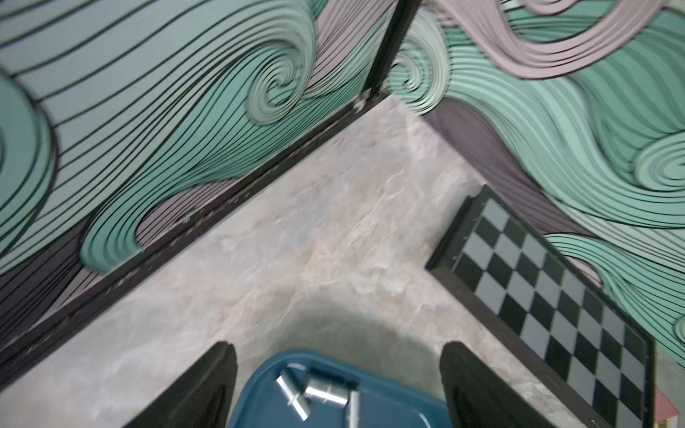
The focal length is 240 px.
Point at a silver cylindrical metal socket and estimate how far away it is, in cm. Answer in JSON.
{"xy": [322, 390], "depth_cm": 26.3}
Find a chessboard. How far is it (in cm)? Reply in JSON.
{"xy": [576, 341], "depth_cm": 34.0}
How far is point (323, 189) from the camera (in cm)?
36.3
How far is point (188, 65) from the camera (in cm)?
19.6
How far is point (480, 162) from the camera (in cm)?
47.8
